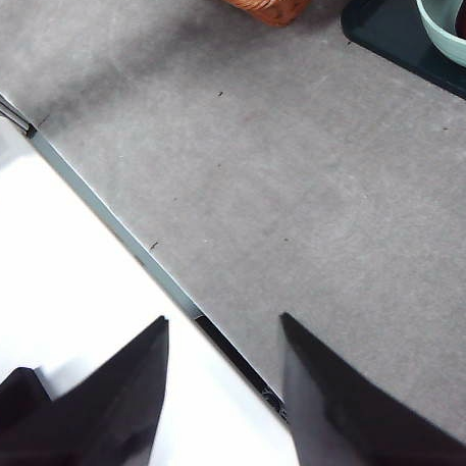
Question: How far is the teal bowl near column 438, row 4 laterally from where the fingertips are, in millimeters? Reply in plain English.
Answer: The side-to-side move that centers the gripper on the teal bowl near column 438, row 4 is 167 millimeters to the right.

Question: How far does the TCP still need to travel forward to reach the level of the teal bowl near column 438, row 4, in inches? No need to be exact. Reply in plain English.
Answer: Looking down the gripper's axis, the fingertips are behind the teal bowl near column 438, row 4 by 11 inches.

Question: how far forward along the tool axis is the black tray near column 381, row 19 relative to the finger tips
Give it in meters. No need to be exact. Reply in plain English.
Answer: In the gripper's forward direction, the gap from the tips to the black tray near column 381, row 19 measures 0.33 meters.

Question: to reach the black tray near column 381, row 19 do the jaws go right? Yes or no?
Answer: Yes.

